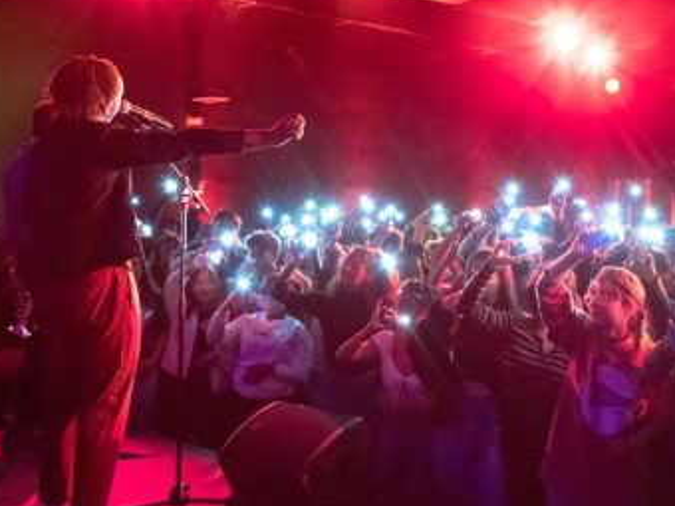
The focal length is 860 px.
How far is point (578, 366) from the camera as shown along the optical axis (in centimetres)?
365

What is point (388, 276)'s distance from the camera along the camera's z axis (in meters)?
5.24

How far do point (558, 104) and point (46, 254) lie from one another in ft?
29.3

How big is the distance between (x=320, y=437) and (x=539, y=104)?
8036mm

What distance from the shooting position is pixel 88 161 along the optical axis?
3.19 meters

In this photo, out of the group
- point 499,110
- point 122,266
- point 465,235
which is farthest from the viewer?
point 499,110

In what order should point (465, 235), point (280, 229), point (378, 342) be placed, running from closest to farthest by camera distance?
point (378, 342), point (465, 235), point (280, 229)

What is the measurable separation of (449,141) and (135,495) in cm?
719

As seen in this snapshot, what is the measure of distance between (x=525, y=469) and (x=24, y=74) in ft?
19.3

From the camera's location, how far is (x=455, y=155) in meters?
10.9

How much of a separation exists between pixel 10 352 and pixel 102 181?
3172 mm

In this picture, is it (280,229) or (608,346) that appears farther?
(280,229)

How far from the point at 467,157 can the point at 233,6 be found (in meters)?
5.11

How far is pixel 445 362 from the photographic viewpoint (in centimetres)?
425

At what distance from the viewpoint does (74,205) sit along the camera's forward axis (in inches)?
126

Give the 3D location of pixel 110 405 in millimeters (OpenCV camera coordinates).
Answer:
(-848, 564, 3381)

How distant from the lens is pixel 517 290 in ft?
15.8

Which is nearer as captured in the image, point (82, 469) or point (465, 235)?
point (82, 469)

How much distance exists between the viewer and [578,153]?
1140 centimetres

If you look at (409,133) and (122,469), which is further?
(409,133)

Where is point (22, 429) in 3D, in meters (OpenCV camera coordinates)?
(-1.93, 1.07, 5.60)

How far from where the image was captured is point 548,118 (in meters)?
11.1

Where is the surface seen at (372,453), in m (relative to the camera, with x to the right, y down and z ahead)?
(0.18, 0.99, 4.39)
